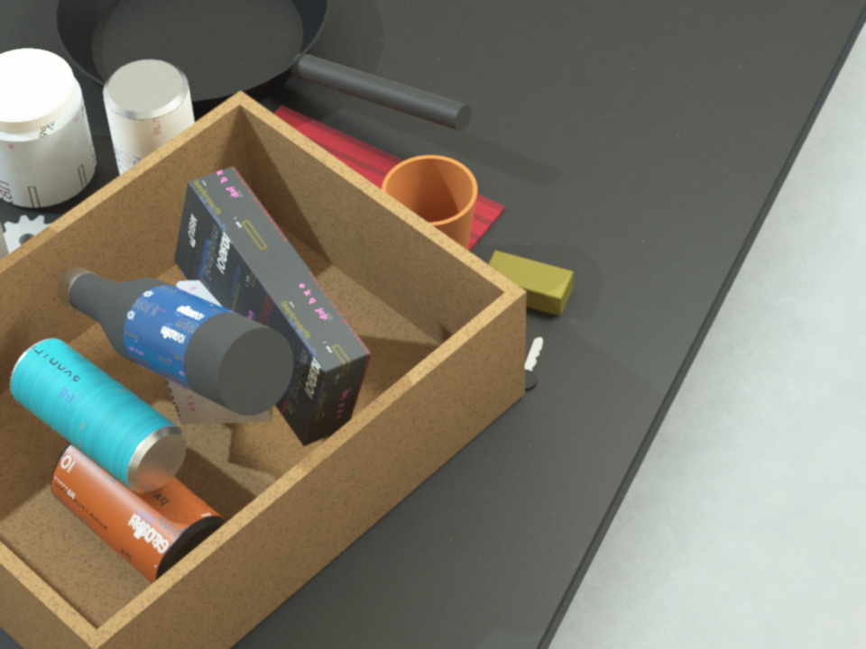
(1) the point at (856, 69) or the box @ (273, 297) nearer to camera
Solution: That would be the box @ (273, 297).
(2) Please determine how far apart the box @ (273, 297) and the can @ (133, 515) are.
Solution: Approximately 0.18 metres.
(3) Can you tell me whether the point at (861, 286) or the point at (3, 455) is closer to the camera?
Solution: The point at (3, 455) is closest.
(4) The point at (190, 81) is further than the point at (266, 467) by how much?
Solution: The point at (190, 81) sits 0.26 metres further back.
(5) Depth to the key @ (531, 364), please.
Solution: Looks like 1.58 metres.
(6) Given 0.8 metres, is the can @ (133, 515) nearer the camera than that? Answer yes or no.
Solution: No.
